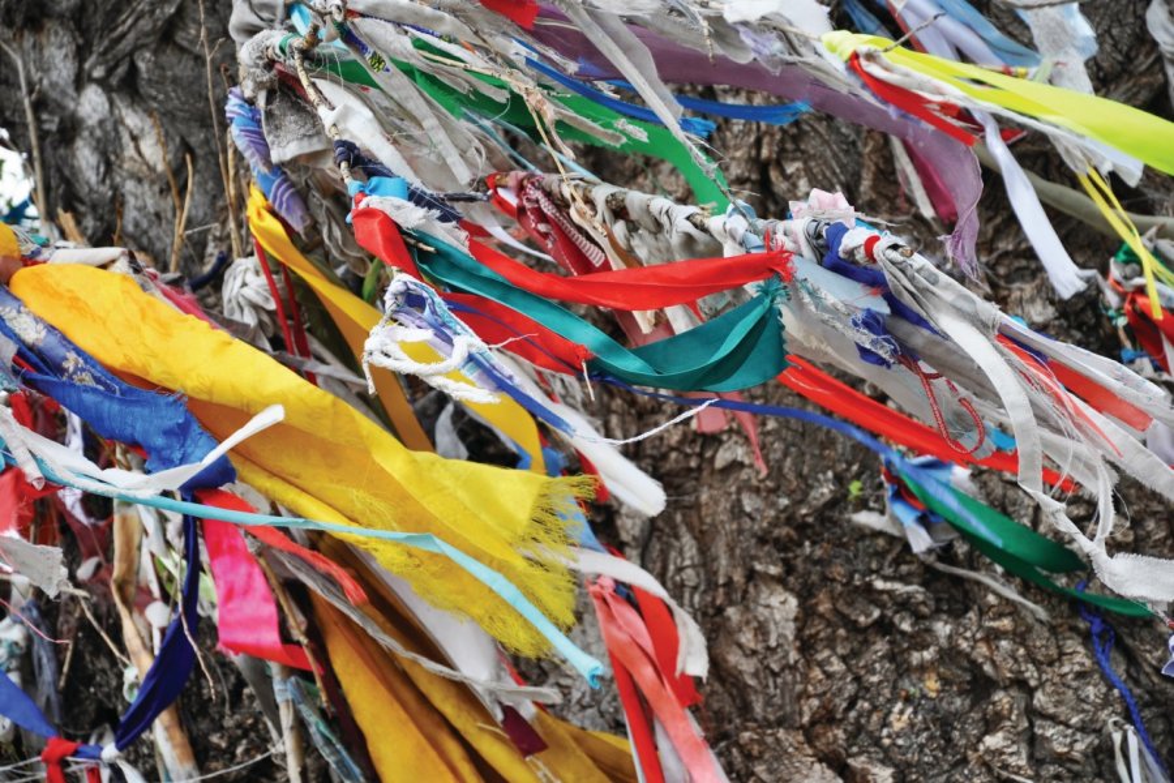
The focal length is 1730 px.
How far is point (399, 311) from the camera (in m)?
0.850
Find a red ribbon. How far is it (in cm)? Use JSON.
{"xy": [888, 420], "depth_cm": 97.1}
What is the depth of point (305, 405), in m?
0.894
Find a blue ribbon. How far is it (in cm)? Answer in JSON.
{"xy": [736, 107], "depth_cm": 105.5}
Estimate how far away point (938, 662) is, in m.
1.148
